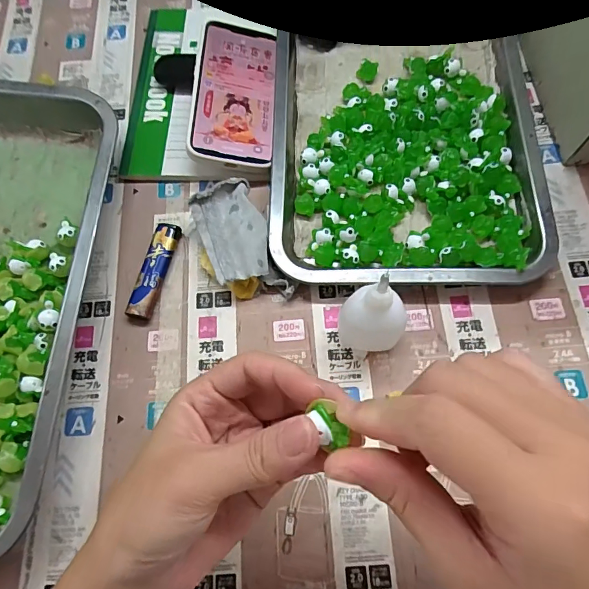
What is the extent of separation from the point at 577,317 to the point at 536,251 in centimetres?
5.7

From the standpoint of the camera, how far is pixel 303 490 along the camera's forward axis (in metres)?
0.277

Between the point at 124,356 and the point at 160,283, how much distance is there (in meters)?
0.061

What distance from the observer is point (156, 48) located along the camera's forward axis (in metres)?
0.417

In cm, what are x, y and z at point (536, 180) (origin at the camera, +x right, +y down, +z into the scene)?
(18.8, -8.8, 32.7)

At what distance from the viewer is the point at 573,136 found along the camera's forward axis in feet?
1.121

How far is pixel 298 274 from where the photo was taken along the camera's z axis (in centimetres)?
30.7

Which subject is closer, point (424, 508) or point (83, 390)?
point (424, 508)

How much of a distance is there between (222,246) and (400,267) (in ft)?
0.447

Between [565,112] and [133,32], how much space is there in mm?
425

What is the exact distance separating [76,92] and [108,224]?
0.372 ft

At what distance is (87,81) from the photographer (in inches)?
16.48

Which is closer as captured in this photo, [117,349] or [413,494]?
[413,494]

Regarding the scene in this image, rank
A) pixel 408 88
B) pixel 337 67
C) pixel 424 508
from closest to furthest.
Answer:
pixel 424 508 → pixel 408 88 → pixel 337 67

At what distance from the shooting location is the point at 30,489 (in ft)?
0.830

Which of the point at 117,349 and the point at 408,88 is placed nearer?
the point at 117,349

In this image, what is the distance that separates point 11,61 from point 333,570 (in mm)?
551

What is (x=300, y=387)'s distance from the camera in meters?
0.173

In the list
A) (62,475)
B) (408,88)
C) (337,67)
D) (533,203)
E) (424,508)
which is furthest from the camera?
(337,67)

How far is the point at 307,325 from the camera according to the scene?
31.5 centimetres

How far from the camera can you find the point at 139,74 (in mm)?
415

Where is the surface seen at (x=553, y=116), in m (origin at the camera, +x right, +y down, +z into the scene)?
(0.225, -0.154, 0.364)

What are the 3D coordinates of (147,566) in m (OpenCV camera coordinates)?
(-0.059, 0.109, 0.168)
